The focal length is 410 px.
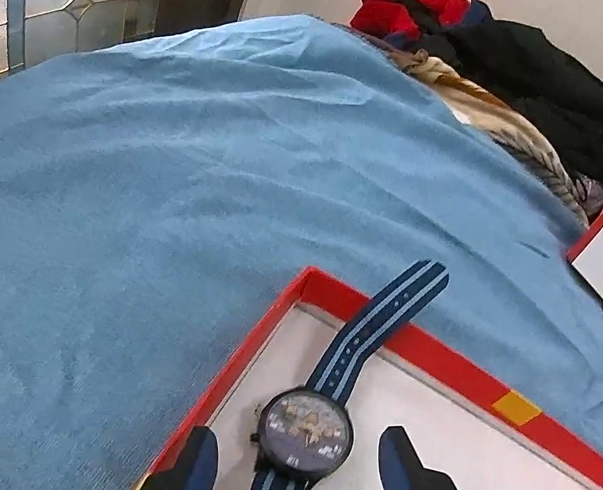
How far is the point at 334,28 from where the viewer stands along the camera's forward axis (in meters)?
0.48

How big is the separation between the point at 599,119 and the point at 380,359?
586 millimetres

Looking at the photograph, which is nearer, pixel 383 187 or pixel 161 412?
pixel 161 412

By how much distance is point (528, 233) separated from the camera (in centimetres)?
37.4

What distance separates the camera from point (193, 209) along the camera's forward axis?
9.32 inches

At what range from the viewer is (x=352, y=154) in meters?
0.35

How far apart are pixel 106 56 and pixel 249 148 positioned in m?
0.19

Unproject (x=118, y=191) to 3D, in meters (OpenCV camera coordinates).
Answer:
(-0.109, -0.036, 0.228)

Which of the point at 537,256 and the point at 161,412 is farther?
the point at 537,256

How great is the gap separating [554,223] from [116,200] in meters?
0.45

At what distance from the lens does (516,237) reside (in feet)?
1.18

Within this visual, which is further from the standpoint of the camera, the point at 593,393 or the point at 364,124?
the point at 364,124

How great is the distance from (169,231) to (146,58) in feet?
0.76

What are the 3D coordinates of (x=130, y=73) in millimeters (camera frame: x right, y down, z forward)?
(-154, -167, 332)

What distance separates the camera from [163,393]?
156 mm

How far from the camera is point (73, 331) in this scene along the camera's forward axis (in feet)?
0.53

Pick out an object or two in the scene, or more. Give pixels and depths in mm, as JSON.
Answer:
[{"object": "red-rimmed white tray", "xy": [561, 431], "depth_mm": 178}, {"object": "blue-striped watch", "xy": [305, 433], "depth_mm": 151}]

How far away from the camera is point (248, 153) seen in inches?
11.73
